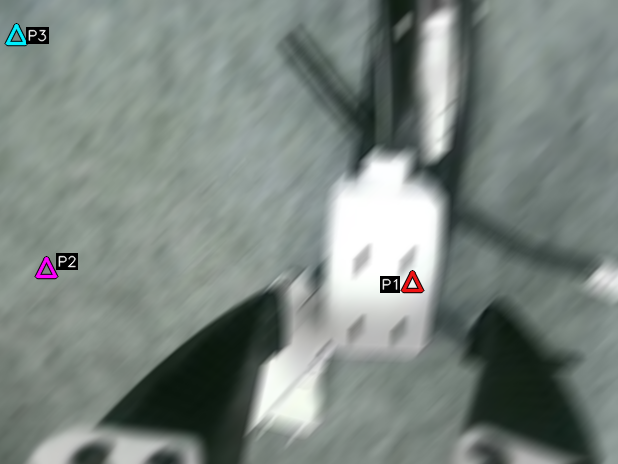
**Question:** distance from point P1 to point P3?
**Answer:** Roughly 131 millimetres.

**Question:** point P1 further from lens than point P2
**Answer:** Nope.

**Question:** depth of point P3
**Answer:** Roughly 122 millimetres.

